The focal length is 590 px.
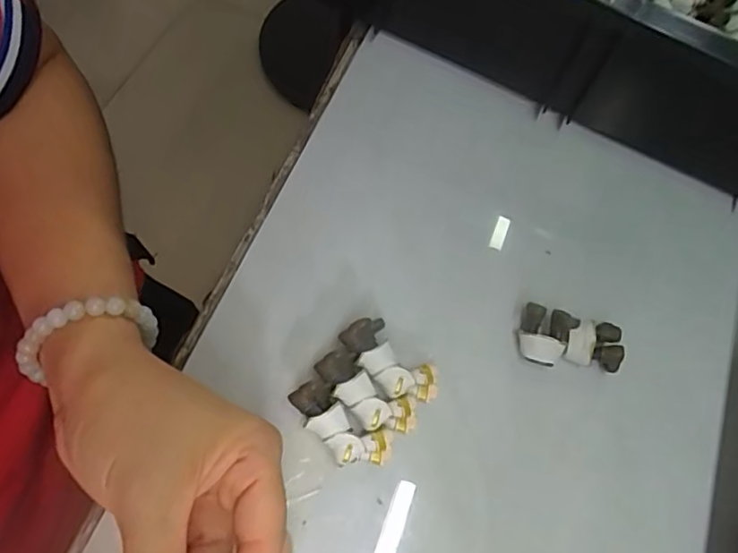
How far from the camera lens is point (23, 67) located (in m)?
0.300

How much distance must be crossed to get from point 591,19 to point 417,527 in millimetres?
253

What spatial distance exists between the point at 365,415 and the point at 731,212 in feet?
0.827

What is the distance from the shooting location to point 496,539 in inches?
10.57

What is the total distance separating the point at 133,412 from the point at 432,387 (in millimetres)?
134

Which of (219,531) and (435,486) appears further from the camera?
(435,486)

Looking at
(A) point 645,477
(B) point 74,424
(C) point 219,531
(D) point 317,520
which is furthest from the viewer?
(A) point 645,477

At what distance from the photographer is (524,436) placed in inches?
11.47

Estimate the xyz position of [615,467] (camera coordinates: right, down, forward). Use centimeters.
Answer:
(12.0, 9.3, 28.7)

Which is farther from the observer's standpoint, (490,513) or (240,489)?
(490,513)

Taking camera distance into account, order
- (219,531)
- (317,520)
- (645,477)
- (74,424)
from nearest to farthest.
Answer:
(74,424), (219,531), (317,520), (645,477)

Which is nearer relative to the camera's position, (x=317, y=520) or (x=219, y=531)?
(x=219, y=531)

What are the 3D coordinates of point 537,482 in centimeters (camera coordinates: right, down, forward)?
(8.1, 9.9, 28.4)

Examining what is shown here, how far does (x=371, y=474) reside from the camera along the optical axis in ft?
0.873

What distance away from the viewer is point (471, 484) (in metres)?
0.277

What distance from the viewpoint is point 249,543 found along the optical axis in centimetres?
20.1

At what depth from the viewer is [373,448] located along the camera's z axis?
0.849 ft

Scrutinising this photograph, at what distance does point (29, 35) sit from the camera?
297 millimetres

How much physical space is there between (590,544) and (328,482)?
12.5 cm

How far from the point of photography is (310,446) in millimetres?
271

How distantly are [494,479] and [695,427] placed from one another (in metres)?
0.106

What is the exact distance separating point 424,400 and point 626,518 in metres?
0.111

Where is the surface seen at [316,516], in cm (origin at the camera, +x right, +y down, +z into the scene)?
(-2.3, 10.5, 25.9)
